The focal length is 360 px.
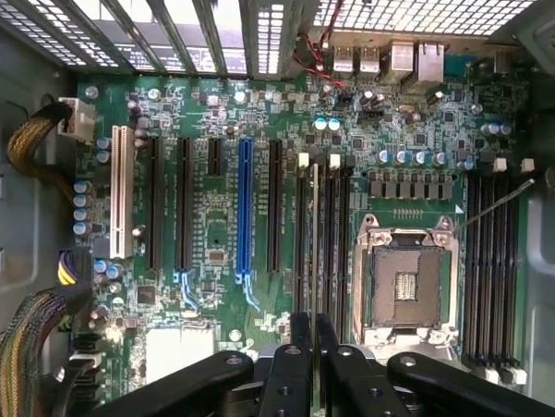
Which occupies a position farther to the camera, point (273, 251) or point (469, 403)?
point (273, 251)

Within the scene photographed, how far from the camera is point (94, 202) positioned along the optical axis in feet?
0.812

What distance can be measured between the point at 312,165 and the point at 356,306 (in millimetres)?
104

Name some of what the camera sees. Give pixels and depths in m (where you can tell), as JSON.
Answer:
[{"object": "motherboard", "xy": [219, 220], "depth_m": 0.253}, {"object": "ram", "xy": [312, 239]}, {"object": "empty processor socket", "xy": [405, 280], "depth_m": 0.257}]

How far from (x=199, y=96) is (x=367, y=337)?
0.204m

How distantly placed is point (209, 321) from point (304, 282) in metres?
0.071

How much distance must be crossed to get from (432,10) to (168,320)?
249 millimetres

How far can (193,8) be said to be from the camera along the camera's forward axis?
0.168m

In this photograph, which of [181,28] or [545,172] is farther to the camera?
[545,172]

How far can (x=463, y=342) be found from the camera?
25.9 cm

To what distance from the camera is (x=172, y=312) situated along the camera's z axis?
0.824ft

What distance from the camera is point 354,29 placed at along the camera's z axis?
218 mm

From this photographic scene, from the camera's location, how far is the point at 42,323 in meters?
0.170

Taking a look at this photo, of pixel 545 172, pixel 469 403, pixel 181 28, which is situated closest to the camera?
pixel 469 403

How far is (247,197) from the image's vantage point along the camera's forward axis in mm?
246

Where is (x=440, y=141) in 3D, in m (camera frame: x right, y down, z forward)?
(0.118, -0.048, 0.259)

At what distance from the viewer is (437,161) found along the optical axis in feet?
0.824

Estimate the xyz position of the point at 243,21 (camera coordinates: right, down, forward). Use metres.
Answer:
(-0.016, -0.090, 0.176)
